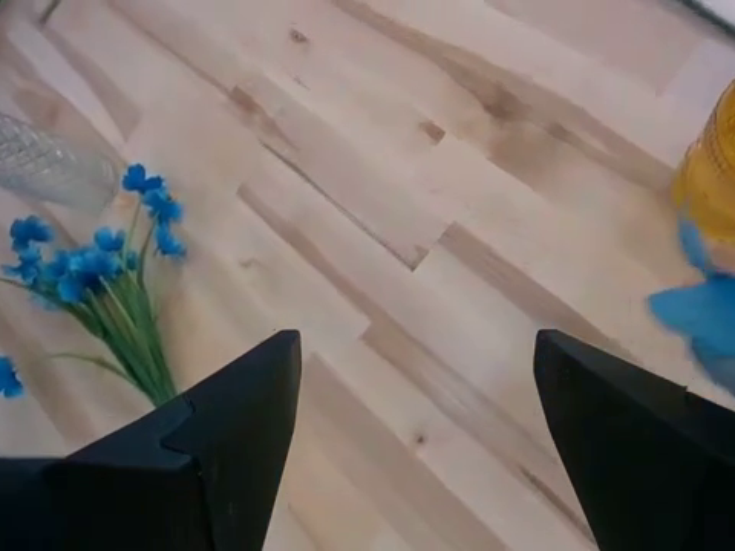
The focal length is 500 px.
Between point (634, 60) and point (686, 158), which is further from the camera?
point (634, 60)

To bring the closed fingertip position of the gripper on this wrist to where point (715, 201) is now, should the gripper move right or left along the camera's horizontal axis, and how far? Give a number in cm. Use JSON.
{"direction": "right", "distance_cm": 15.1}

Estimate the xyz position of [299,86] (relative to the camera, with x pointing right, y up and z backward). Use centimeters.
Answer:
(-5.2, 14.6, -38.5)

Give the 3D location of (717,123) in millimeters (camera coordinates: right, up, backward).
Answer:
(148, 65, -204)

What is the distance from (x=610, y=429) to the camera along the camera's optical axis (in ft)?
0.254

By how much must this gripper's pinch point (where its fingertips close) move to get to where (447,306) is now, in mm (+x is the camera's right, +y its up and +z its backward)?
(37, -2, -209)

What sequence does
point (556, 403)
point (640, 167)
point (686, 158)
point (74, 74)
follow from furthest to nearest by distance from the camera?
point (74, 74)
point (640, 167)
point (686, 158)
point (556, 403)

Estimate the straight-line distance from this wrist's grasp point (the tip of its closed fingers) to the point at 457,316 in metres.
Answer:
0.210

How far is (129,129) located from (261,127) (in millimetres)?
140

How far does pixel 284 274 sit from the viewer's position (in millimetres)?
366

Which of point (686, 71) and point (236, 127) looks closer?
point (686, 71)

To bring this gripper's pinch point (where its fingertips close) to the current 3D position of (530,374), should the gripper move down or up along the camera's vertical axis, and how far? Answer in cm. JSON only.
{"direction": "down", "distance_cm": 4.1}

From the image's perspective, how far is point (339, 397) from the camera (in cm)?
33.7

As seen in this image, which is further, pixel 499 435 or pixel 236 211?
pixel 236 211

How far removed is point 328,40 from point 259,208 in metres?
0.140

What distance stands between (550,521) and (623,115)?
0.242 meters

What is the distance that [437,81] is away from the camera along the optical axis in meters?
0.342

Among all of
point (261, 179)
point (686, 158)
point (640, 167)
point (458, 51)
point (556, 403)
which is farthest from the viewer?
point (261, 179)

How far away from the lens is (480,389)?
303 millimetres

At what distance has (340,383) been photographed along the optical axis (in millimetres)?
338

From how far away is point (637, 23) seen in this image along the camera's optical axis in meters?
0.297

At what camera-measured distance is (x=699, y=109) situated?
278mm

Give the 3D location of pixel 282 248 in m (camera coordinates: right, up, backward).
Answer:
(-0.062, 0.020, -0.370)

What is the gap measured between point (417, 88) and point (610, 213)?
0.155m

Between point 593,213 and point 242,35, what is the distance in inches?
12.29

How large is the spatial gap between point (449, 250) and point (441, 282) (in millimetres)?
21

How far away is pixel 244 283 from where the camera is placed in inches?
14.88
